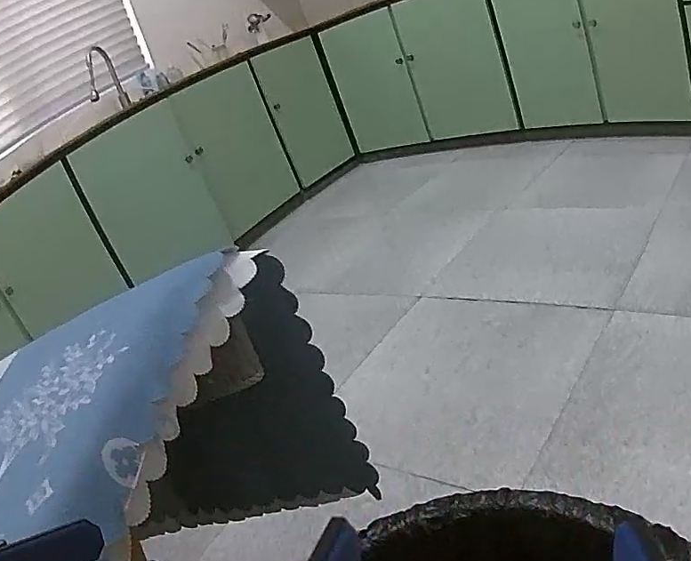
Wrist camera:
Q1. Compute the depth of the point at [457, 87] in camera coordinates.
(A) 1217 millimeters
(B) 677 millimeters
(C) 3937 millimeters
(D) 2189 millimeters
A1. (D)

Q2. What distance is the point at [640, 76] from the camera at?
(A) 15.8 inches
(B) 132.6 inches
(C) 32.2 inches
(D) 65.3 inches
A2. (D)

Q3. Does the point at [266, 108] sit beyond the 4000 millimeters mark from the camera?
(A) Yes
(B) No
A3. (B)

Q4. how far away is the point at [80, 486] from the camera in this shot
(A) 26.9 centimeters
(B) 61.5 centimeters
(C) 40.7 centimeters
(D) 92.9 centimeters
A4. (A)

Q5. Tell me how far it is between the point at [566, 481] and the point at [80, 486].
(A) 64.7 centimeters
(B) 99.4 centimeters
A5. (A)

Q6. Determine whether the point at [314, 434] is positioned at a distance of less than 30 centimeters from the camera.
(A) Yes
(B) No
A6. (B)

